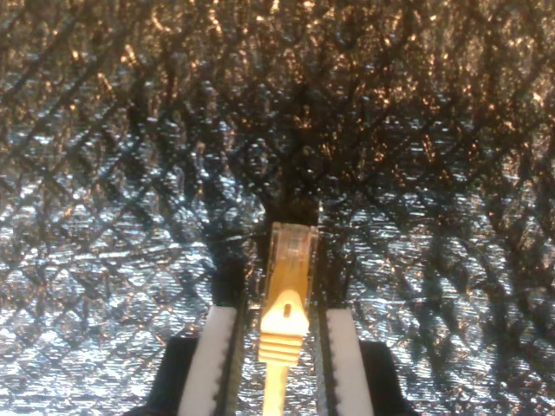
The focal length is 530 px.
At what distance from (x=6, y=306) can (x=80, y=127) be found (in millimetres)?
56

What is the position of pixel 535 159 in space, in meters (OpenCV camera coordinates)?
(0.061, -0.011, 0.129)

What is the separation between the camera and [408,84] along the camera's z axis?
0.12m

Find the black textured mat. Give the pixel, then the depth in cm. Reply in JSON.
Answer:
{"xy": [104, 173], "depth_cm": 12.6}

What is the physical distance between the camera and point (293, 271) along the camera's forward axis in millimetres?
129

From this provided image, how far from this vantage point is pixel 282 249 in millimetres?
131

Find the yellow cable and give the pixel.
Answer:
[284,299]

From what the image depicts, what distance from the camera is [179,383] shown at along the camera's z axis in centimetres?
10.6

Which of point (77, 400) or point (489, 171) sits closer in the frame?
point (489, 171)

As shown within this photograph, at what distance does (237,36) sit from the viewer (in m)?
0.12

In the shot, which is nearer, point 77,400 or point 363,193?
point 363,193

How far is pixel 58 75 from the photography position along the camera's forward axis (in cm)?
11.7

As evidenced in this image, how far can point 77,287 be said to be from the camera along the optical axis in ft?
0.46

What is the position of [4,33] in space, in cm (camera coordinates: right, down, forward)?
(-6.0, -3.7, 11.5)

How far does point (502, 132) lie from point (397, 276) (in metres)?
0.04

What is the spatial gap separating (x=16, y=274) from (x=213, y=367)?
0.06m

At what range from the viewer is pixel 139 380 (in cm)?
15.4

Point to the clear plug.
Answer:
(293, 247)

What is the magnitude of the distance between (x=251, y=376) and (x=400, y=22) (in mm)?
104
